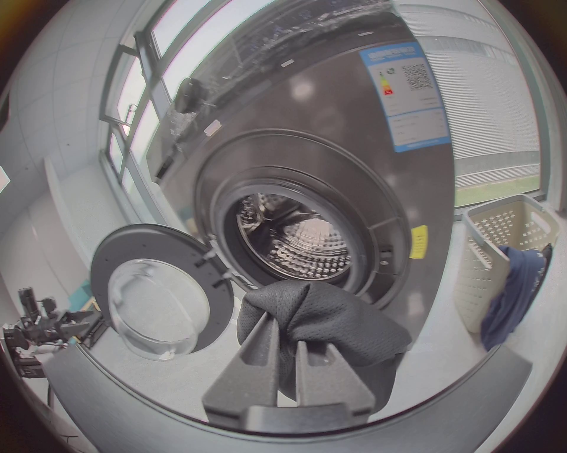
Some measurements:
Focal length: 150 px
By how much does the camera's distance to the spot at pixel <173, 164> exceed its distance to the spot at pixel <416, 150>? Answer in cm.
The spot at pixel <173, 164> is farther by 15.6 centimeters.
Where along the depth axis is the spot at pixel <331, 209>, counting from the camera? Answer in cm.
Looks like 20.2 centimeters.
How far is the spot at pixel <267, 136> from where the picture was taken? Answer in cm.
Its depth is about 17.9 centimeters.
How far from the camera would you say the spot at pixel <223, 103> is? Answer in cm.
Around 16.4 centimeters.
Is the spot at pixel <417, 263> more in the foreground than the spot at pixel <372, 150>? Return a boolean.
false
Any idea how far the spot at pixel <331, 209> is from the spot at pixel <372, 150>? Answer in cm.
It comes to 9.1 centimeters.
